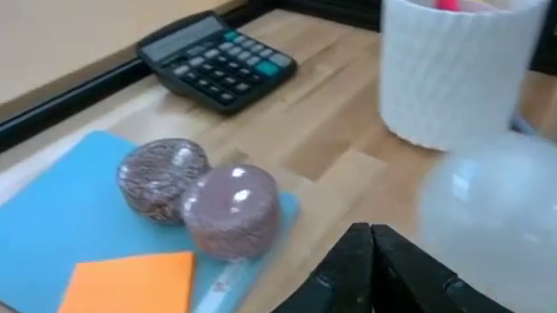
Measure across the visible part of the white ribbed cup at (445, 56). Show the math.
Real size ≈ 11.2 cm
Opposite edges: (381, 53), (530, 60)
Size in pixels = √((530 - 381)² + (60 - 53)²) = 149 px
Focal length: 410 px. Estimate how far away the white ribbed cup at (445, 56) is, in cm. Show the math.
Depth = focal length × real size / size in pixels = 410 × 11.2 / 149 = 30.8 cm
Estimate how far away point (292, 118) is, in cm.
39.6
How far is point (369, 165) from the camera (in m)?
0.34
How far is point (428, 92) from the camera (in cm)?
31.0
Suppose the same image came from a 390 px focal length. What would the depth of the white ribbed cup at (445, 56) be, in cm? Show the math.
Depth = focal length × real size / size in pixels = 390 × 11.2 / 149 = 29.3 cm
